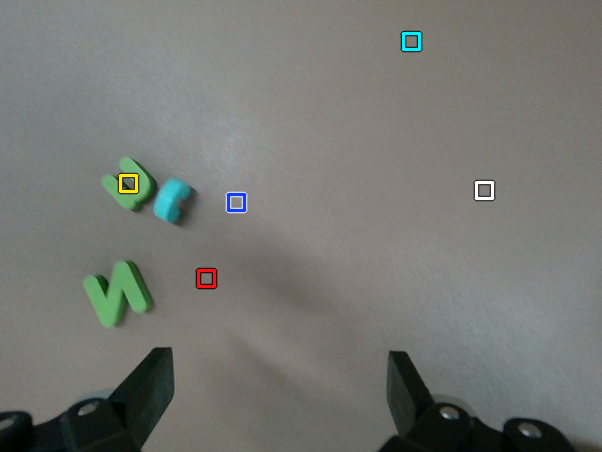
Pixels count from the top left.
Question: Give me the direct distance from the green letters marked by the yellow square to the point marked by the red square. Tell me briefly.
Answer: approx 0.073 m

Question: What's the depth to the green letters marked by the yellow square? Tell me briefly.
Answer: Depth: 0.216 m.

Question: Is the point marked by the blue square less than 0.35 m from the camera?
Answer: yes

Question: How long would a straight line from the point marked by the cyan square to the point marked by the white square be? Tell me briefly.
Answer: Somewhere around 0.098 m.

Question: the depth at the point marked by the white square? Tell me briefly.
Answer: The camera is 0.216 m from the point marked by the white square.

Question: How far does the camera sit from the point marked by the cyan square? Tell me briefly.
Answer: 0.214 m, roughly.

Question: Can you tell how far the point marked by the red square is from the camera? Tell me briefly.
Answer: The point marked by the red square sits about 0.217 m away.

